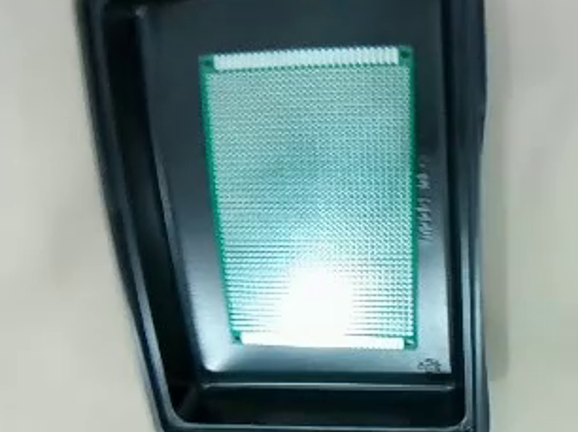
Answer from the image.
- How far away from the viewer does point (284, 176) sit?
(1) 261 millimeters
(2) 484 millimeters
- 1
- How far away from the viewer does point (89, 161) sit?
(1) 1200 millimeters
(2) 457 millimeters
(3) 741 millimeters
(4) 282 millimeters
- 4
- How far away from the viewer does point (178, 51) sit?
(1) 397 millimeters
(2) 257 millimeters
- 2
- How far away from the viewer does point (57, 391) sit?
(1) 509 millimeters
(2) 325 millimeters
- 2
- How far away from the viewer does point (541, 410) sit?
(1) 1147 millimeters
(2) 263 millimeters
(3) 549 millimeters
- 2
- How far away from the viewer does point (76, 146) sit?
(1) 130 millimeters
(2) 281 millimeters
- 2
